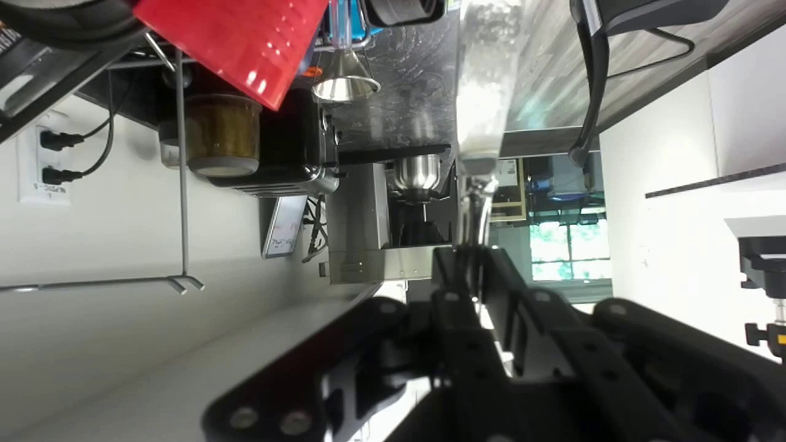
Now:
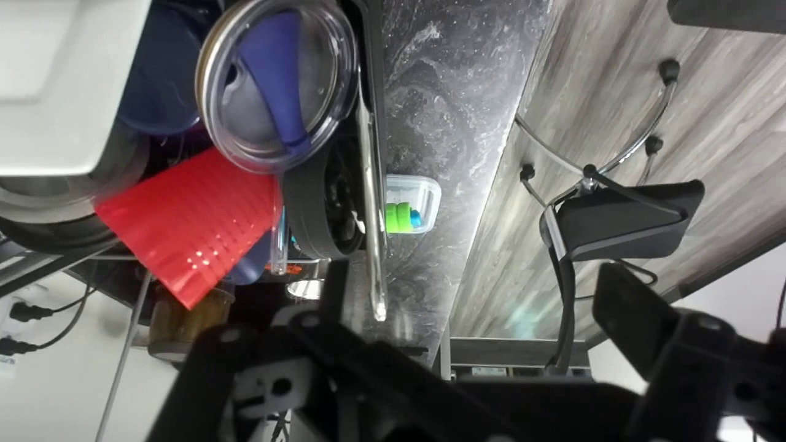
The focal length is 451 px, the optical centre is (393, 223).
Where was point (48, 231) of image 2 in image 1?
[69, 19]
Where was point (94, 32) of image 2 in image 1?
out of view
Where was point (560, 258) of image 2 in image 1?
[593, 32]
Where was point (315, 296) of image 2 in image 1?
[344, 97]
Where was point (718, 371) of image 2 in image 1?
on the gripper
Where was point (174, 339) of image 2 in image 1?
[211, 155]
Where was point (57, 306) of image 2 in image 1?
[85, 131]
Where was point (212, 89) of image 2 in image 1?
out of view
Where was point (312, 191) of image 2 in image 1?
out of view
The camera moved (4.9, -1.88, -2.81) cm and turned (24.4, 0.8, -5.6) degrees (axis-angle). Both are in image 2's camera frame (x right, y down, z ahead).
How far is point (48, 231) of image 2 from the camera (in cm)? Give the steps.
In image 1: (69, 19)
Lens distortion: small
With the camera's turn undone = (69, 19) rotated by (-24.4, -0.8, 5.6) degrees = (104, 195)
Disparity in x = 104 - 48 = 56 px
Pixels from centre = 104 - 393 = -289 px
Depth = (focal length × move right - pixels from centre × move ahead) / disparity = (451 × 4.9 - (-289) × (-2.81)) / 56 = (2209.9 - 812.09) / 56 = 1397.81 / 56 = 25.0 cm
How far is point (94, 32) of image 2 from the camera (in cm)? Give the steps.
In image 1: out of view, so can't triangulate
Estimated depth ≈ 17.5 cm
